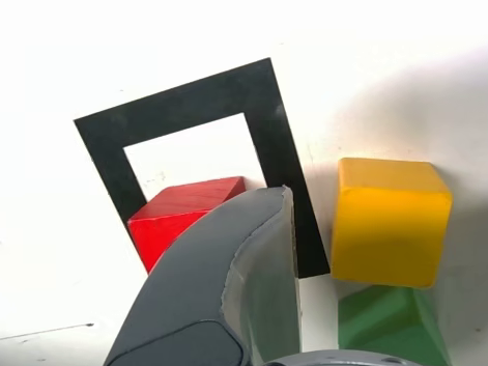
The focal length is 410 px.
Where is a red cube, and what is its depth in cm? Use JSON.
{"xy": [178, 206], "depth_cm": 16.8}
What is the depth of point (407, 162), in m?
0.18
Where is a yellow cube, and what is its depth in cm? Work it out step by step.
Pixel: (395, 202)
Opposite edges: (335, 217), (445, 227)
Size in pixels = sqrt((445 - 335)**2 + (227 - 217)**2) = 110 px
Actual size ~ 3.9 cm
Depth = focal length * actual size / size in pixels = 410 * 3.9 / 110 = 14.5 cm
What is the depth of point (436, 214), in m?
0.14
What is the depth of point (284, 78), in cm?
17.0
